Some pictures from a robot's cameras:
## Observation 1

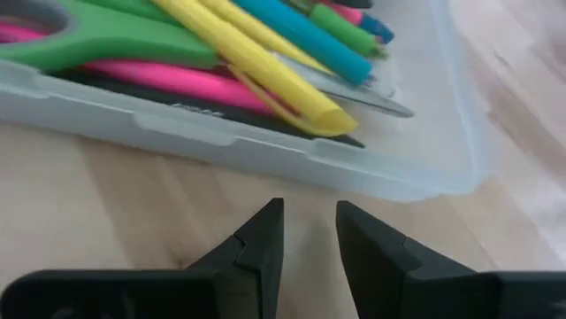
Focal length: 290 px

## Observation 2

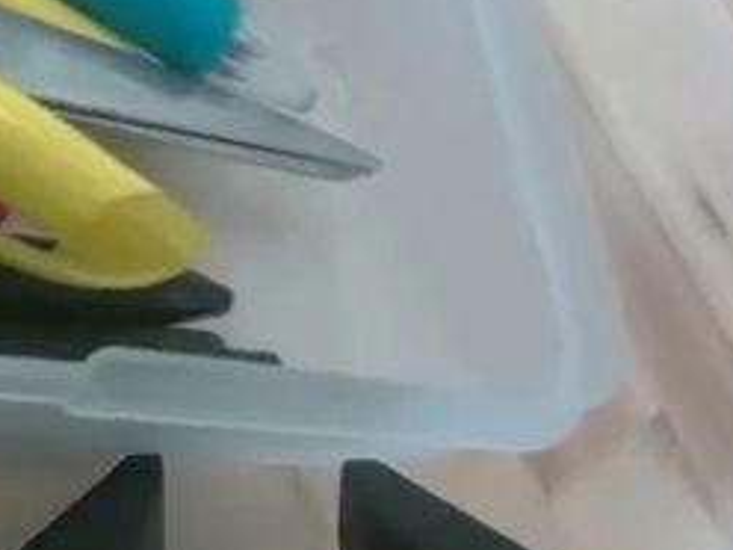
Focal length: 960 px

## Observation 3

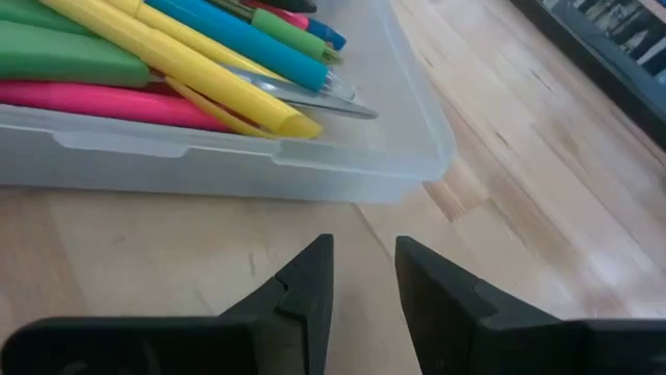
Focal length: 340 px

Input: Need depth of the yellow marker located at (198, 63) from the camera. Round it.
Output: 10 cm or so.
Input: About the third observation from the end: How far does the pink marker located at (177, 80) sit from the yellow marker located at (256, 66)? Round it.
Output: I'd say 3 cm.
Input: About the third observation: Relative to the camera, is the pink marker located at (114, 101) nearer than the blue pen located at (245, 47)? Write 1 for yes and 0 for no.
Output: 1
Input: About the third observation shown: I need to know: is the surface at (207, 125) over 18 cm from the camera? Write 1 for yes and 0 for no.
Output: 0
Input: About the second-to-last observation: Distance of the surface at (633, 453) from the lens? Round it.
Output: Around 19 cm.
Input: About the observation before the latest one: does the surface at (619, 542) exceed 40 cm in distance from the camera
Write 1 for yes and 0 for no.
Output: 0
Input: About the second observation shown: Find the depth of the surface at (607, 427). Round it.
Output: The surface at (607, 427) sits about 19 cm away.
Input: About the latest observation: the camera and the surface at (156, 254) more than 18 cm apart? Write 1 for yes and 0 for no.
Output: 0
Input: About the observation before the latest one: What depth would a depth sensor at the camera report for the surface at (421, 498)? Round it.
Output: Roughly 9 cm from the viewpoint.
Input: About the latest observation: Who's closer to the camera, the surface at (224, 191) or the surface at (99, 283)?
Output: The surface at (99, 283) is the nearer one.
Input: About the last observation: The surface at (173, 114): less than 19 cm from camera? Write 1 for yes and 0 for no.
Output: 1
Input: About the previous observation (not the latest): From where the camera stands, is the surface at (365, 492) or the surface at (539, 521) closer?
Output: The surface at (365, 492) is in front.
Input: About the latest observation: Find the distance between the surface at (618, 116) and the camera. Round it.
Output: Estimated at 35 cm.
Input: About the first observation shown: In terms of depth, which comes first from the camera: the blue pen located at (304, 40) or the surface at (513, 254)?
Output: Going with the blue pen located at (304, 40).
